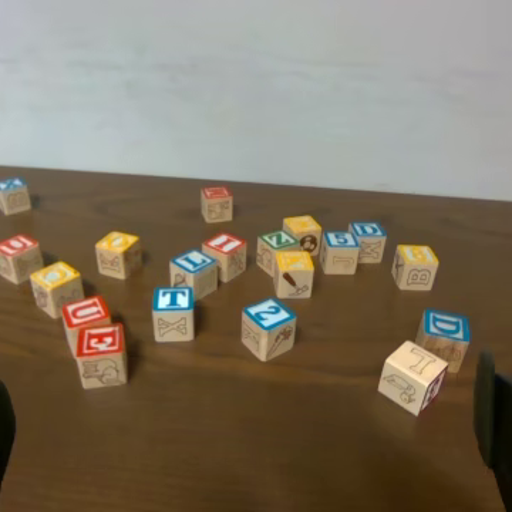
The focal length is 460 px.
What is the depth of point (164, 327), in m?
0.35
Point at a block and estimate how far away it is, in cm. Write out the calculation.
Position in the image: (413, 367)
Endpoints: (385, 361), (438, 392)
Size in pixels = √((438 − 385)² + (392 − 361)²) = 61 px
Actual size ≈ 4.0 cm
Depth = focal length × actual size ÷ size in pixels = 460 × 4.0 ÷ 61 = 30.2 cm
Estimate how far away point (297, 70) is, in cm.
54.6
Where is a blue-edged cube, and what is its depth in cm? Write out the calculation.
Position in the image: (174, 299)
Endpoints: (173, 288), (173, 340)
Size in pixels = 340 − 288 = 52 px
Actual size ≈ 4.0 cm
Depth = focal length × actual size ÷ size in pixels = 460 × 4.0 ÷ 52 = 35.4 cm
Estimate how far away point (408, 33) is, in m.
0.51
